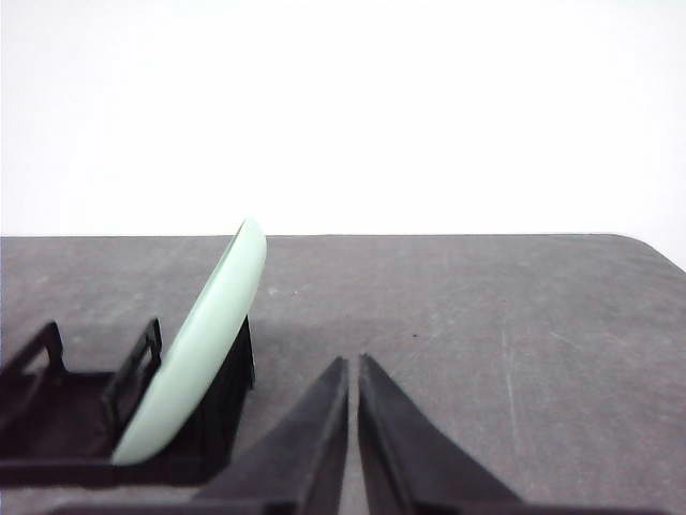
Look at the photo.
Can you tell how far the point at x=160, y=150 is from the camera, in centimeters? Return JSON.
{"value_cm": 72.9}
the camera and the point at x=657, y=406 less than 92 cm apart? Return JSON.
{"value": true}
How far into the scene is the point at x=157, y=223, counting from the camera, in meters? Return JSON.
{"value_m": 0.776}
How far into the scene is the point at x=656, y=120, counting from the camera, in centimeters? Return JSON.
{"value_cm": 69.4}
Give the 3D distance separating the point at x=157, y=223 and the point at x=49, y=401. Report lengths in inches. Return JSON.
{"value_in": 15.8}
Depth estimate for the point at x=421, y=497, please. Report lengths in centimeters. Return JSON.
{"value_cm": 6.7}
